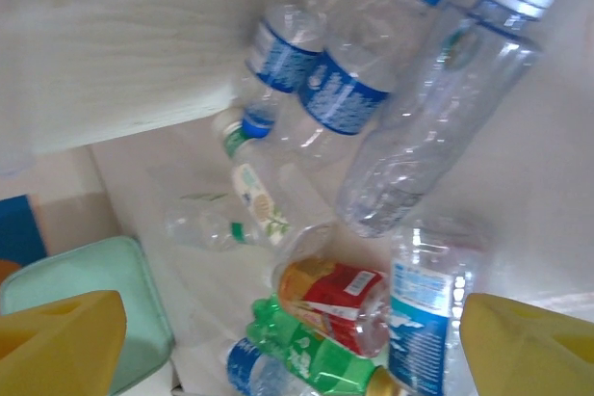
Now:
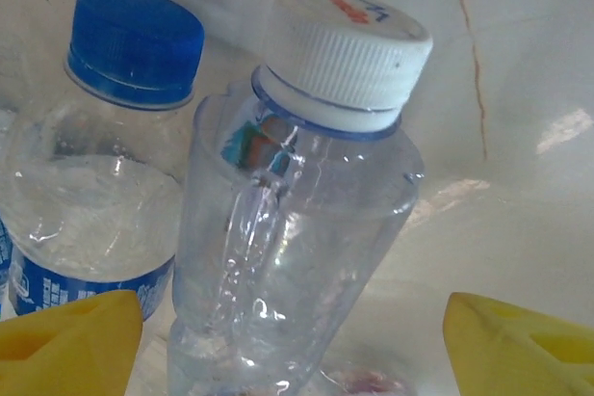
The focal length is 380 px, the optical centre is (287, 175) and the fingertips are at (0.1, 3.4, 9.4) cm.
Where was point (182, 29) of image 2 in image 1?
out of view
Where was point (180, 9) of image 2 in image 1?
out of view
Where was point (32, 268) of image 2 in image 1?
[331, 65]
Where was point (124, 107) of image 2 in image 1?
out of view
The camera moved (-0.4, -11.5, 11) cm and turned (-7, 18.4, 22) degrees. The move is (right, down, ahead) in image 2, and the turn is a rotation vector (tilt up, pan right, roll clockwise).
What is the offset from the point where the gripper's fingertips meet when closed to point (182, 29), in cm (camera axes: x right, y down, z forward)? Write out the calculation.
In image 1: out of view, so can't triangulate
Depth ~ 8.9 cm
Right of the camera = (x - centre x) * depth / focal length = (182 - 287) * 8.9 / 380 = -2.5 cm
Down from the camera = (y - centre y) * depth / focal length = (29 - 175) * 8.9 / 380 = -3.4 cm
Offset = (right, down, depth) - fingertips = (-2.5, -3.4, 8.9) - (0.1, 3.4, 9.4) = (-2.6, -6.8, -0.5) cm
Between the fingers? no
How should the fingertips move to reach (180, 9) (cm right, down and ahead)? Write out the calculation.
In image 1: out of view, so can't triangulate
Depth ~ 9.5 cm
Right of the camera = (x - centre x) * depth / focal length = (180 - 287) * 9.5 / 380 = -2.7 cm
Down from the camera = (y - centre y) * depth / focal length = (9 - 175) * 9.5 / 380 = -4.2 cm
Offset = (right, down, depth) - fingertips = (-2.7, -4.2, 9.5) - (0.1, 3.4, 9.4) = (-2.8, -7.6, 0.1) cm
Between the fingers? no
